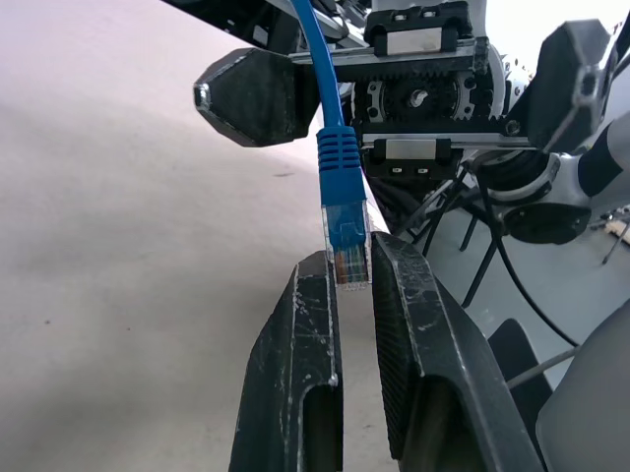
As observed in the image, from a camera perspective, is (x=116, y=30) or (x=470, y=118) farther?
(x=116, y=30)

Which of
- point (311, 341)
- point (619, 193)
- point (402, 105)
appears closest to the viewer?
point (311, 341)

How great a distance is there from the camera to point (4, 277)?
0.510 feet

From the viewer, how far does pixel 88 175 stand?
21.5cm

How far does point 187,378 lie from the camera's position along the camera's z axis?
16.5 cm

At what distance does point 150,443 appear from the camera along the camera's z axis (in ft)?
0.462

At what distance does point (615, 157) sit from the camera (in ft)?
0.889

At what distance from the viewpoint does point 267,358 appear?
6.3 cm

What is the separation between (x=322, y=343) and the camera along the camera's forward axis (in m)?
0.062

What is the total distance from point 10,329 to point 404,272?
0.153 m

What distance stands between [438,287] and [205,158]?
24.0 centimetres

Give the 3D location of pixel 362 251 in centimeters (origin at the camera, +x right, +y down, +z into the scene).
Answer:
(1.2, 0.3, 9.9)

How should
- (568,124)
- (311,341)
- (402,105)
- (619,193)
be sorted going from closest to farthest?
(311,341)
(568,124)
(402,105)
(619,193)

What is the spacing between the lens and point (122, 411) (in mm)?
144

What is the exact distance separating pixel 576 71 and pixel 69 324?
0.198 meters

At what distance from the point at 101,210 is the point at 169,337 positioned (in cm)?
8.0

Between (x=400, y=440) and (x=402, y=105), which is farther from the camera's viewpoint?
(x=402, y=105)

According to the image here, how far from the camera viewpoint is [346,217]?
103 mm

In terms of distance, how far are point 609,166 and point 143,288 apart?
31.7cm

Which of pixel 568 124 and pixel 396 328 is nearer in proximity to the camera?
pixel 396 328

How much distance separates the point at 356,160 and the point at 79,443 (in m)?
0.132

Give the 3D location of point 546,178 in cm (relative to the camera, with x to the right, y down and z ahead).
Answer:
(17.3, -4.4, 28.8)

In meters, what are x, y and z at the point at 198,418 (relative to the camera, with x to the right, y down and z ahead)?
(-0.047, 0.073, 0.155)
